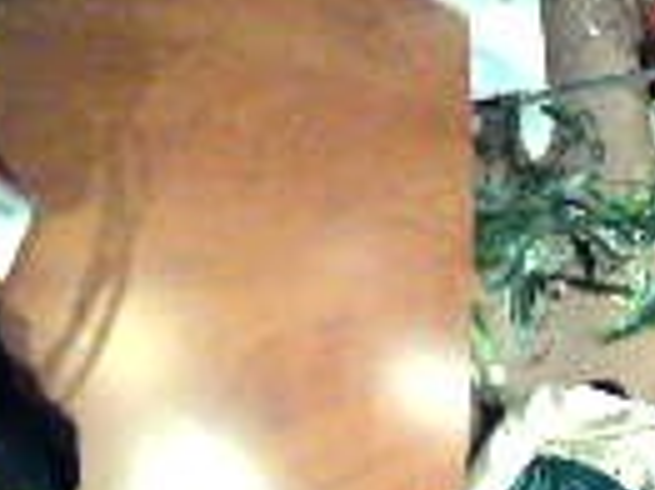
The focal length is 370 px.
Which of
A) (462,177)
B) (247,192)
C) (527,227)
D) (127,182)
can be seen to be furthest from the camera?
(527,227)

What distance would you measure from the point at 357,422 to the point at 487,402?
0.629 m

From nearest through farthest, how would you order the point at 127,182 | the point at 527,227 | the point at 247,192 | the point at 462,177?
the point at 127,182, the point at 247,192, the point at 462,177, the point at 527,227

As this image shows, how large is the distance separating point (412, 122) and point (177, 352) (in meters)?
0.287

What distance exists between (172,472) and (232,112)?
0.879ft

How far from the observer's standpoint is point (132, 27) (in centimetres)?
22.8

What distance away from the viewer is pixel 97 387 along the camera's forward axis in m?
0.228

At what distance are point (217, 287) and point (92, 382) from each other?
108mm

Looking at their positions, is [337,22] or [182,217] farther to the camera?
[337,22]

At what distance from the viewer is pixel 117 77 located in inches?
8.93

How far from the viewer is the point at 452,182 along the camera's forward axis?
0.383 meters

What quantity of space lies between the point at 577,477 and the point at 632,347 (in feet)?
10.790

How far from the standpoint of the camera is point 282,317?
29.4 centimetres

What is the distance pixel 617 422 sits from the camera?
0.609 meters

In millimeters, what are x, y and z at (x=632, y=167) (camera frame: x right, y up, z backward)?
(2606, 692, -2532)

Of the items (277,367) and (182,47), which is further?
(277,367)

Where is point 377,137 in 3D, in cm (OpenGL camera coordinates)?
(4.3, 9.8, -33.2)

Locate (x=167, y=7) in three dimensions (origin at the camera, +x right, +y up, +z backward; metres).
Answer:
(-0.122, 0.167, -0.237)

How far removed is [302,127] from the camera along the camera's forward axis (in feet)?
0.972

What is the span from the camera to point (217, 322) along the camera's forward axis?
0.269 meters

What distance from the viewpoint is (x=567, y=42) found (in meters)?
2.161

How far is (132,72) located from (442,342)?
37.2cm

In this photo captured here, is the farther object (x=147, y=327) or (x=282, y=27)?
(x=282, y=27)
